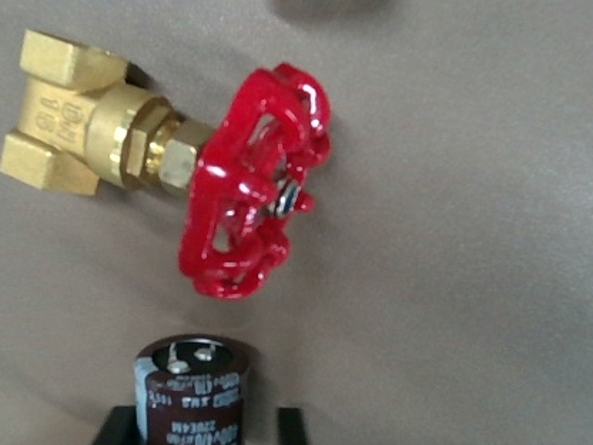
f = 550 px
(1) Is the spot at (26, 233) more remote from the camera than the spot at (194, 400)? (Y/N)
Solution: Y
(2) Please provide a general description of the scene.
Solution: A brass valve with a glossy red handwheel rests on a plain greyish surface. Below it, at the bottom edge, is a dark brown cylindrical component with pale printed text and two metal terminals, with dark gripper tips on either side.
(3) At what distance from the camera does the spot at (144, 305) appear? In centimeters, please. Digits only.
Solution: 15.5
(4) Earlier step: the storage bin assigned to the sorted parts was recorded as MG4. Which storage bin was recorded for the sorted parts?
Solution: Bin MG4.
(5) Give me the depth of the red-handled valve @ (208, 173). In centimeters, please. Digits only.
Solution: 9.7
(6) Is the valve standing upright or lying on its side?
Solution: The valve is lying on its side.
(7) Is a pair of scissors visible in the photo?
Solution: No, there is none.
(8) please estimate depth for the spot at (485, 94)
In centimeters, please. Digits only.
Solution: 14.2
